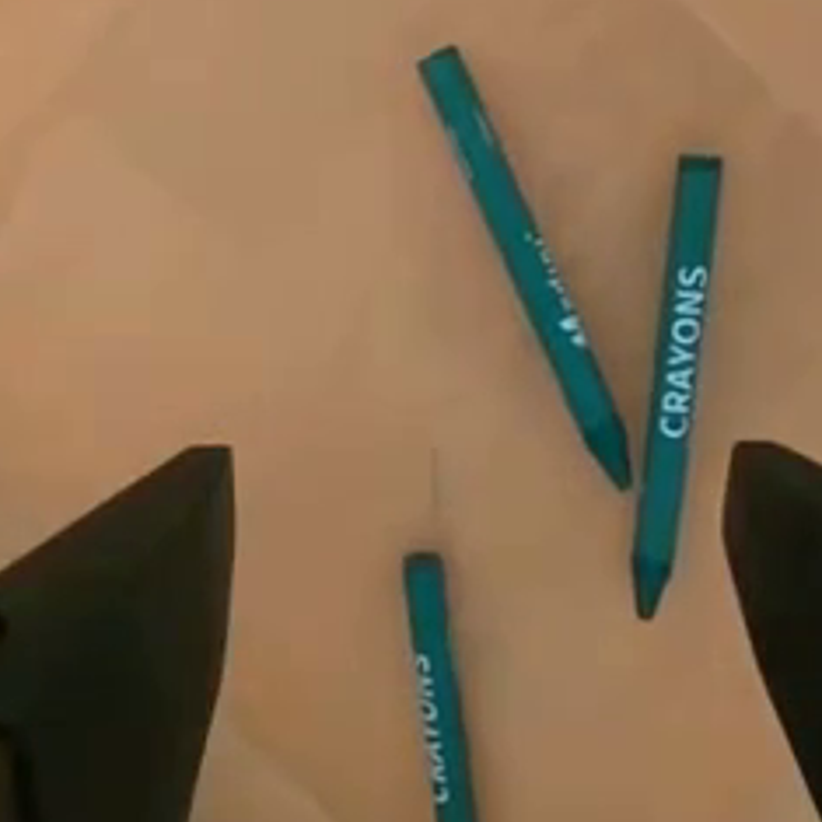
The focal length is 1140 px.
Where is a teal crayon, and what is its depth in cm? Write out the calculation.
Position in the image: (540, 295)
Opposite edges: (433, 53), (629, 486)
Apparent size = √((629 − 433)² + (486 − 53)²) = 475 px
Real size ≈ 8.8 cm
Depth = focal length × real size ÷ apparent size = 1140 × 8.8 ÷ 475 = 21.1 cm
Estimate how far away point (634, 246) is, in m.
0.21
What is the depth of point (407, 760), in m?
0.23
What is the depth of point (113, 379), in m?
0.23
